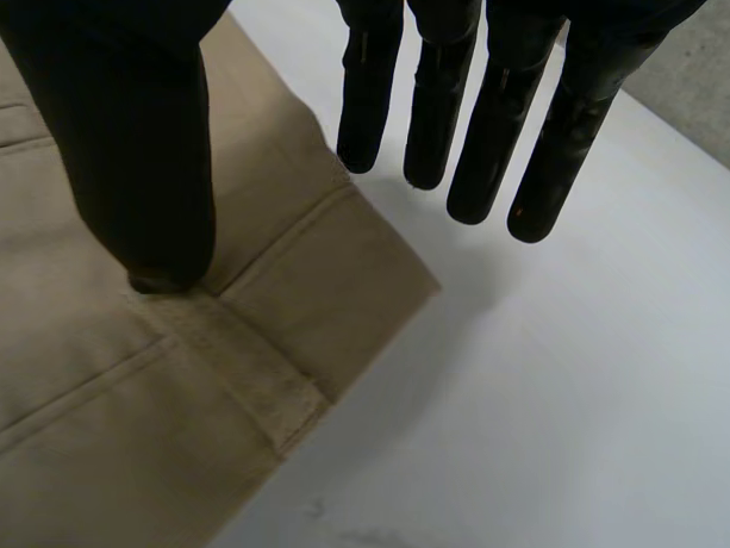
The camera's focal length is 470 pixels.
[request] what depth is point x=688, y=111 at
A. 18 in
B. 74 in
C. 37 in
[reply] A
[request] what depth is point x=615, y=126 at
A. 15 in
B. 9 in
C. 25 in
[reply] A
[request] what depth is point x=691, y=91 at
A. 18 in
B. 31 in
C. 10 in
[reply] A
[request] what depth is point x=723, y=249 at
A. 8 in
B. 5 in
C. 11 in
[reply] C
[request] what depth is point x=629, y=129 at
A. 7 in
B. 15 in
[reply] B
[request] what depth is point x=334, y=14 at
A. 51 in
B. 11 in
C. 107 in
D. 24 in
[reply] B
